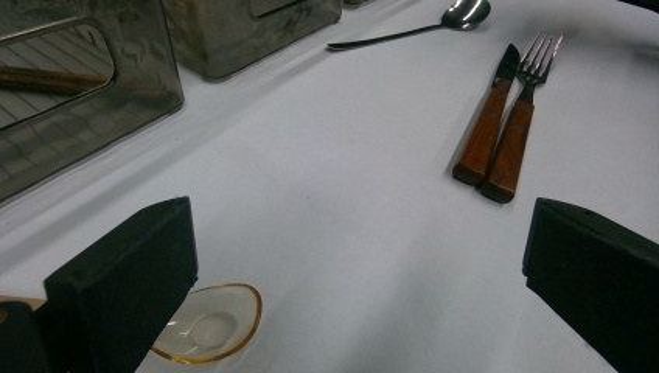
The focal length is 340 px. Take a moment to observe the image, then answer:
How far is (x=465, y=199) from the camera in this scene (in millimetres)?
180

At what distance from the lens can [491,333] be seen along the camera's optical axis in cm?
13.5

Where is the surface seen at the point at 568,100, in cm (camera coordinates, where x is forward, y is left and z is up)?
(25.8, -18.4, 6.7)

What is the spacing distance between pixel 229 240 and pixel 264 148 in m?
0.06

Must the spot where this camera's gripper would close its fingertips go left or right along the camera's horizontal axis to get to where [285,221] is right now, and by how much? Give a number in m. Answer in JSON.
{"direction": "left", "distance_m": 0.030}

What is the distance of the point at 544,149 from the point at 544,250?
0.544 feet

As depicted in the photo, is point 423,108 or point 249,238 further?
point 423,108

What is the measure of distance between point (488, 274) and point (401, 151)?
0.267ft

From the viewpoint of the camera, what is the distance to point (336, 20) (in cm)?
29.4

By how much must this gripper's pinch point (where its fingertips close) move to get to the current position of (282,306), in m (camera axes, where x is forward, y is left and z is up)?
(0.018, 0.028, -0.040)

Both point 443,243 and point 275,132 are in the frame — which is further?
point 275,132

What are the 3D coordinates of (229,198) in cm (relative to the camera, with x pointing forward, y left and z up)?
(16.2, 4.8, -0.5)

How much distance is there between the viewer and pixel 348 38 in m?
0.28

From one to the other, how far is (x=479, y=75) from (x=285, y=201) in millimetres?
199

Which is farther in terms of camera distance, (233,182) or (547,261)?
(233,182)

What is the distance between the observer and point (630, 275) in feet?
0.20

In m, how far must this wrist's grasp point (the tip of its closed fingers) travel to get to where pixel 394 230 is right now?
0.05

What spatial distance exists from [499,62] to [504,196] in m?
0.17

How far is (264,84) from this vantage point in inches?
8.85

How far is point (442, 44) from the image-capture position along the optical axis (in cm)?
29.6

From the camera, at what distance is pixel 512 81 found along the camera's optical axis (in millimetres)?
257

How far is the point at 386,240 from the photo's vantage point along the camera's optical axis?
6.19 inches

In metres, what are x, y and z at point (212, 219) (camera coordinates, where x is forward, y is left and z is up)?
(0.153, 0.053, -0.015)

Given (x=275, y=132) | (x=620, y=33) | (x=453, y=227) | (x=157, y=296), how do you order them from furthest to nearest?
1. (x=620, y=33)
2. (x=275, y=132)
3. (x=453, y=227)
4. (x=157, y=296)

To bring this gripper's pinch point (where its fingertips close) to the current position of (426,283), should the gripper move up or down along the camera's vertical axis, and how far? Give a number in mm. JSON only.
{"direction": "down", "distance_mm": 34}

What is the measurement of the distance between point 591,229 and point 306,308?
97 mm

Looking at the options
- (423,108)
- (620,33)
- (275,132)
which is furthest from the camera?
(620,33)
